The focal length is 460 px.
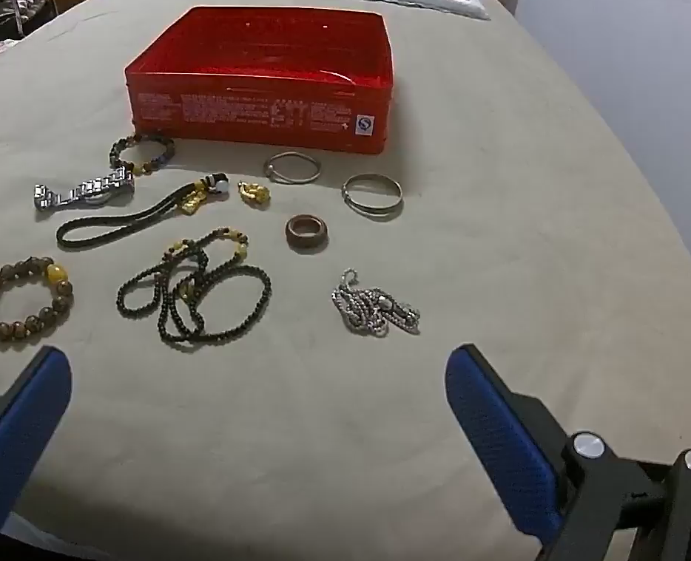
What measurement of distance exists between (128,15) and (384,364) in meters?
0.780

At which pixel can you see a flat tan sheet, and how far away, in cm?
(516, 333), 28.6 cm

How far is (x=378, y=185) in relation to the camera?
1.220 ft

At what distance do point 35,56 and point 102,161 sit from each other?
1.283 ft

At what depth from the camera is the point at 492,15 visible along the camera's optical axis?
0.833m

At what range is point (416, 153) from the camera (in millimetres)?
411

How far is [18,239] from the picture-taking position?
0.284m

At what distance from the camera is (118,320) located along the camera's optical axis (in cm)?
25.4

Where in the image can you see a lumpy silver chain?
(373, 311)

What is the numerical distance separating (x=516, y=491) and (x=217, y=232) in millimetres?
273

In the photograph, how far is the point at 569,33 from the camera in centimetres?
150.4

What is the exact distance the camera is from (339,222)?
1.104 feet

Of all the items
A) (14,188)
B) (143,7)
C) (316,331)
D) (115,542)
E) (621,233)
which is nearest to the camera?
(115,542)

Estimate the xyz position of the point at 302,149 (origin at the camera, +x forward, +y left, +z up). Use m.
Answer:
(0.398, 0.037, 0.118)

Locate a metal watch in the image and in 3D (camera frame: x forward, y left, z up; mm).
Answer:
[83, 193], at (320, 212, 68)

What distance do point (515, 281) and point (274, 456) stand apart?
20.5 cm

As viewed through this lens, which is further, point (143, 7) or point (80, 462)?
point (143, 7)

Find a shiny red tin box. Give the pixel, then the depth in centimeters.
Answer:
(257, 78), 34.9 centimeters

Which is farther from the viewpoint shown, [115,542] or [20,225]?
[20,225]

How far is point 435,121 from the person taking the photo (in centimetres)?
45.9

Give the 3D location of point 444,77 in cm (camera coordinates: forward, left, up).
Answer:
(54.3, -13.8, 25.7)
